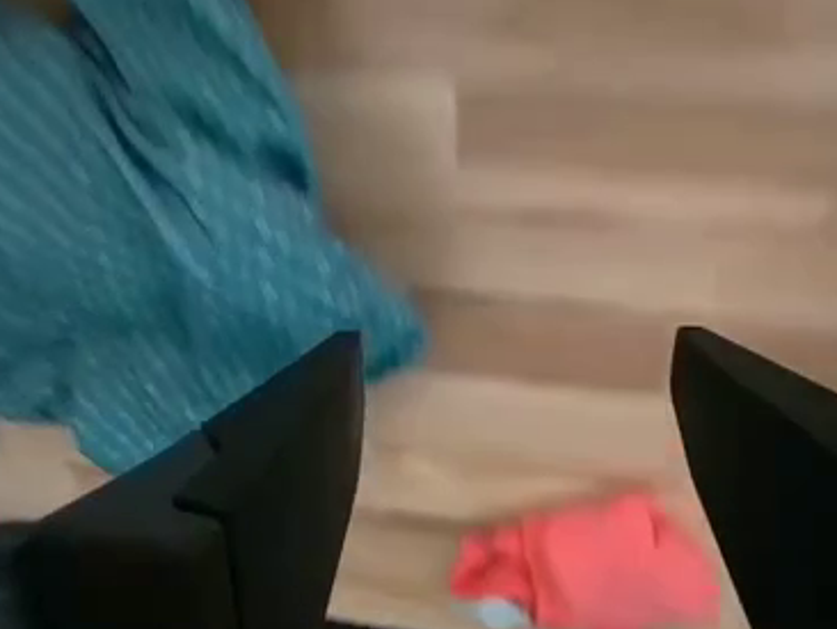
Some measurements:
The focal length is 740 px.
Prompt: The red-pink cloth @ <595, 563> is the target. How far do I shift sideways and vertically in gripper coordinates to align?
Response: You'd move 5.2 cm to the right and 21.5 cm down.

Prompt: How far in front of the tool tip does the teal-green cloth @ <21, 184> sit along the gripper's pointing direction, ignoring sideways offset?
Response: About 12.4 cm.

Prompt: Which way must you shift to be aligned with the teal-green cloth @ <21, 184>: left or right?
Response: Pretty sure it's left.

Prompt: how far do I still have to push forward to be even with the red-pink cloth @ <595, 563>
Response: The red-pink cloth @ <595, 563> is 17.5 cm ahead.

